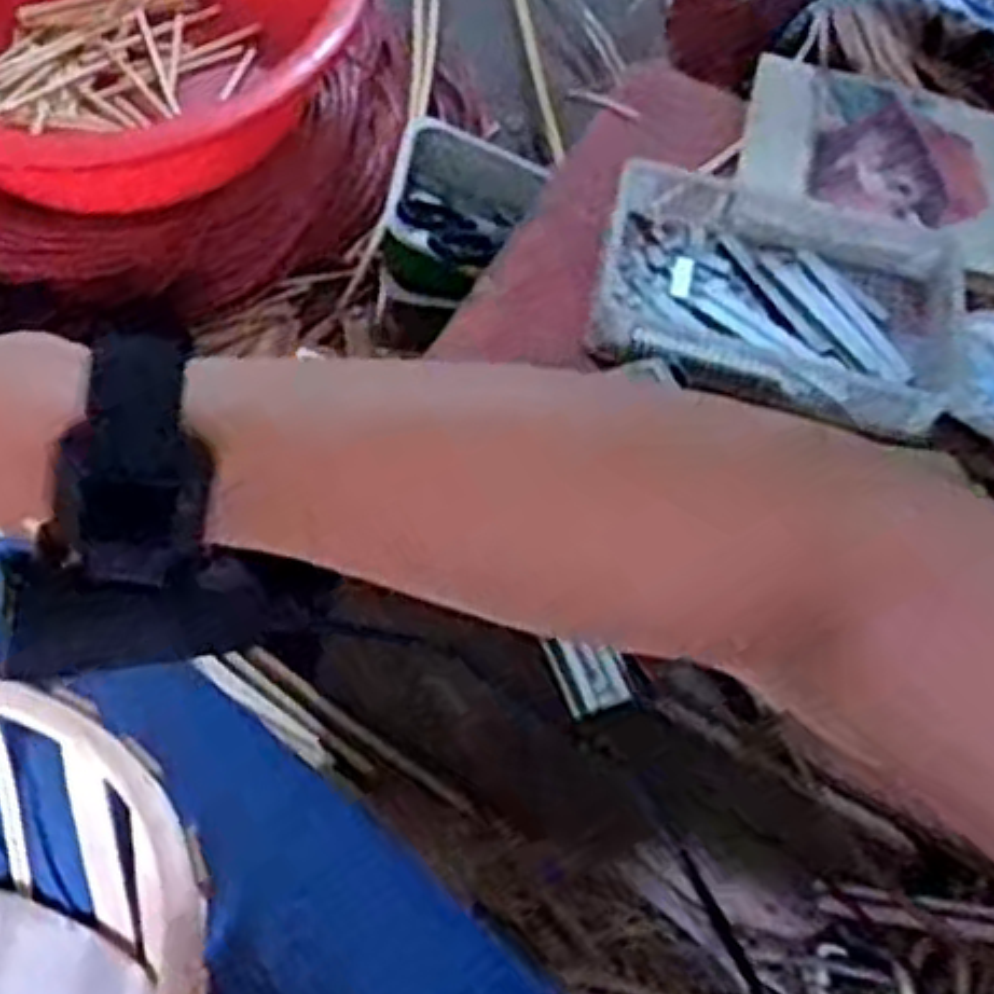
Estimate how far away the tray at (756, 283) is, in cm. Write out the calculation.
Opposite edges: (600, 260), (966, 355)
True span: about 26.8 cm
Apparent span = sqrt((966 - 600)^2 + (355 - 260)^2) = 378 px
Focal length: about 1340 px
Distance = focal length * true span / apparent span = 1340 * 26.8 / 378 = 95.0 cm
